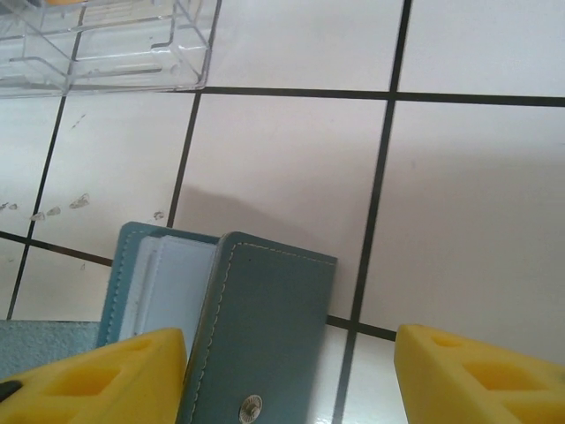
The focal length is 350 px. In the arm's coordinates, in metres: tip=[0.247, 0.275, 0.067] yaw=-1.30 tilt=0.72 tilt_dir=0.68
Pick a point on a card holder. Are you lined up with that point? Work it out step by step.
Card holder: at (266, 328)
Where the gripper would land, going straight down: (334, 321)
Offset right in the picture ≈ -0.012 m
Offset up in the picture ≈ 0.002 m
Picture right, in the arm's axes = (cos(yaw), sin(yaw)) = (cos(-1.30), sin(-1.30)) = (0.267, -0.964)
Picture up, in the arm's axes = (-sin(yaw), cos(yaw)) = (0.964, 0.267)
Move = offset right * picture right + offset up * picture up = -0.012 * (0.267, -0.964) + 0.002 * (0.964, 0.267) = (-0.001, 0.012) m
Target = tip + move = (0.247, 0.275) + (-0.001, 0.012) = (0.246, 0.287) m
Distance to move = sqrt((-0.001)^2 + 0.012^2) = 0.012 m
Lined up (within 0.02 m)? 0.012 < 0.02, so yes
